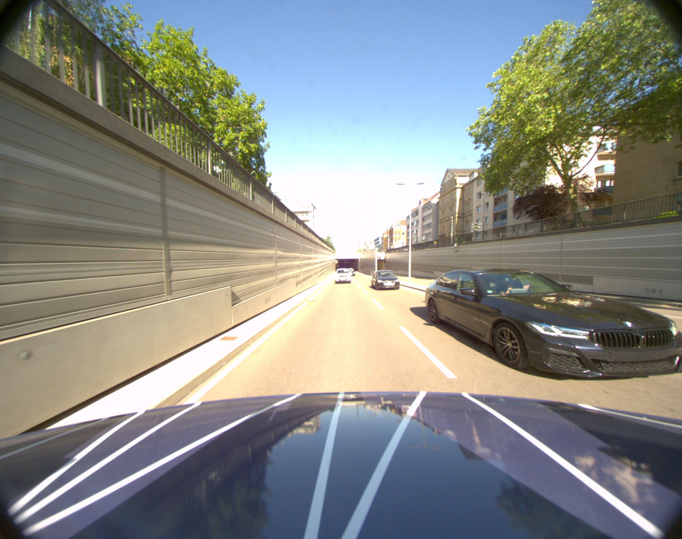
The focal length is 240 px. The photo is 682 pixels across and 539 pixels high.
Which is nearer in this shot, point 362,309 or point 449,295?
point 449,295

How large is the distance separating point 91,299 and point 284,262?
28.1 feet

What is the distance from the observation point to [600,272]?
13.2m

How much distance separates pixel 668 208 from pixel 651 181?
2.95 m

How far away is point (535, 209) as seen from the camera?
96.1ft

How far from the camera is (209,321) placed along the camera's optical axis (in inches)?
191

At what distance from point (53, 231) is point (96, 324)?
3.47 ft

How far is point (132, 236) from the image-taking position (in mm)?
3202

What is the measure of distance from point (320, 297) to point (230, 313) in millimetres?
8940

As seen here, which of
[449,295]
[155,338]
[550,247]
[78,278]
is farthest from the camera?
[550,247]

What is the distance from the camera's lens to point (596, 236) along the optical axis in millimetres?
13324

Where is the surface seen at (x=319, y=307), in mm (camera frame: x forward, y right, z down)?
(10739, -1025, 1599)

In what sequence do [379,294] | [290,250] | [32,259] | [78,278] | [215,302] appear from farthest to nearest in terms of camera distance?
[379,294], [290,250], [215,302], [78,278], [32,259]

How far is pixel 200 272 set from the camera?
4662 millimetres

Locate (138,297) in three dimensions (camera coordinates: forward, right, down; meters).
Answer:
(3.29, -2.80, 0.35)

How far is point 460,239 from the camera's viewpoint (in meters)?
29.6

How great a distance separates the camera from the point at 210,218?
16.6 ft

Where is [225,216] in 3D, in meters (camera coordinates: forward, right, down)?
(5.60, -2.73, -1.30)

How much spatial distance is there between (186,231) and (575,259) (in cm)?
1989

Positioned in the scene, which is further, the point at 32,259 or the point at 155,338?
the point at 155,338

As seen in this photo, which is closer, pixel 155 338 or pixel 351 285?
pixel 155 338

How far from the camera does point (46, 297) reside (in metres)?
2.27

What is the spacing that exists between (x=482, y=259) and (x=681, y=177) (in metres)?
16.2
